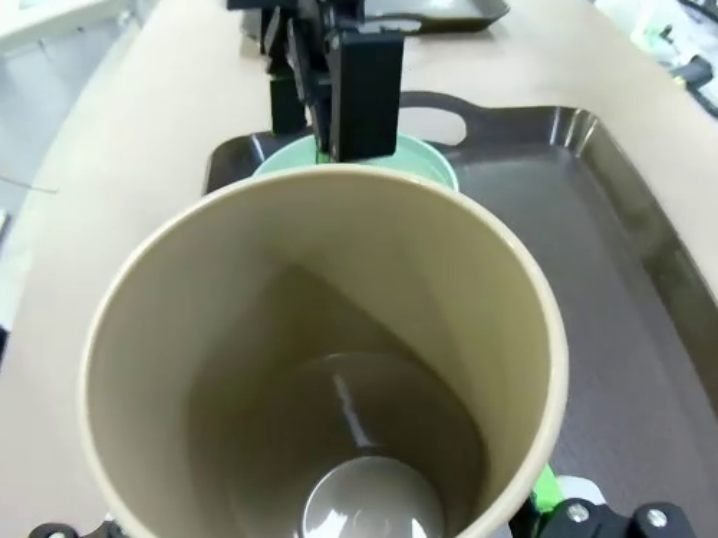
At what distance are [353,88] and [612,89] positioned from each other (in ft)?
1.148

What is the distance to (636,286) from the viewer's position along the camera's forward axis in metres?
0.282

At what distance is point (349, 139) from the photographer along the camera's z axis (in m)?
0.218

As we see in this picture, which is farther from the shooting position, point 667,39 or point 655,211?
point 667,39

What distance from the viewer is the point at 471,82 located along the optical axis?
1.454 ft

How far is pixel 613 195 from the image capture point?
326mm

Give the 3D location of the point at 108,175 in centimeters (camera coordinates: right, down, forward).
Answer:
(-20.7, -7.8, 39.3)

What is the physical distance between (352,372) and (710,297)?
211 mm

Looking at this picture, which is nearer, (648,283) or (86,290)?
(648,283)

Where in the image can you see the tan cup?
(328, 365)

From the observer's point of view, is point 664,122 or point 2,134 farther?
point 2,134

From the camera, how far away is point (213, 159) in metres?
0.348

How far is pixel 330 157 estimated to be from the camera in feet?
0.767

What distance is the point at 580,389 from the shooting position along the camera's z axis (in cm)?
24.3

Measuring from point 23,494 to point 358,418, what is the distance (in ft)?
0.670

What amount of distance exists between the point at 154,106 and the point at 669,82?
0.515 metres

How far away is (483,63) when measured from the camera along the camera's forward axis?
0.468 meters

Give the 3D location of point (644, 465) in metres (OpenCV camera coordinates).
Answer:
(0.137, 0.095, 0.213)
